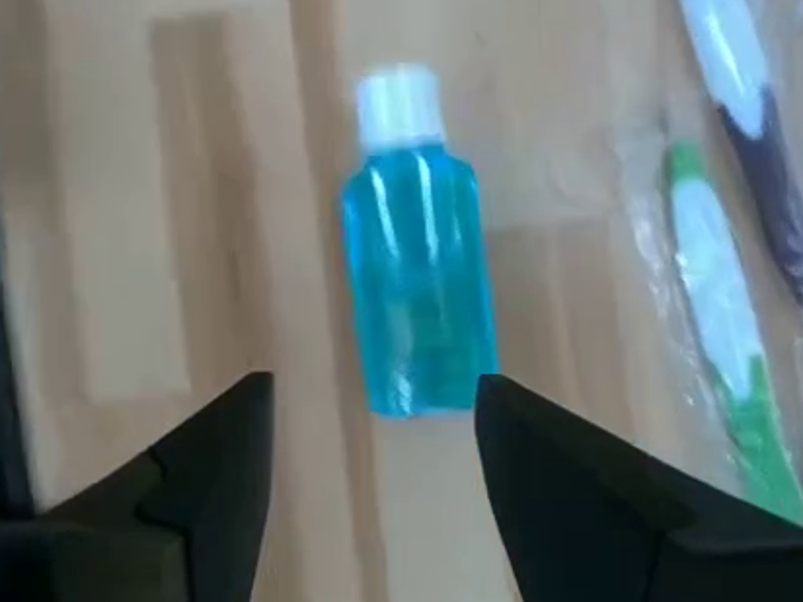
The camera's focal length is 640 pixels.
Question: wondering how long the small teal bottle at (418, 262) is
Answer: ~9.0cm

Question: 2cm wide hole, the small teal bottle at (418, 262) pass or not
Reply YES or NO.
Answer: NO

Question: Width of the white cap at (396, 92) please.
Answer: ~2.1cm

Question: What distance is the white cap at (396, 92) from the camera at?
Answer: ~16.1cm

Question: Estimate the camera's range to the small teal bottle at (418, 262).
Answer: ~16.2cm

